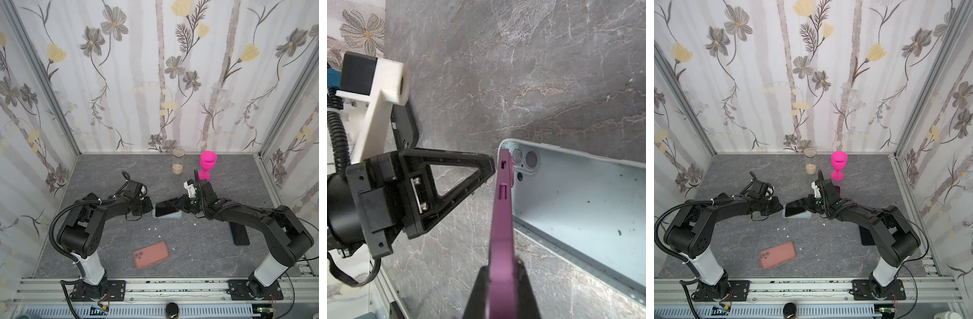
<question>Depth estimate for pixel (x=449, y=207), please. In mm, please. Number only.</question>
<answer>202</answer>
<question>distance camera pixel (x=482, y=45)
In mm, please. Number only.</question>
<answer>251</answer>
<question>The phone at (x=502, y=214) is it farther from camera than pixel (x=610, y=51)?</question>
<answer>no</answer>
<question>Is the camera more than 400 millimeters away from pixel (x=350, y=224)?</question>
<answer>no</answer>
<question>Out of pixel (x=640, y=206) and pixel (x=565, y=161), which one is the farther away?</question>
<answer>pixel (x=565, y=161)</answer>
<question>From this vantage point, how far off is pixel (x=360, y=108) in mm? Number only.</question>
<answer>199</answer>
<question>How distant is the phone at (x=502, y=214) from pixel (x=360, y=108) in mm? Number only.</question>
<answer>167</answer>
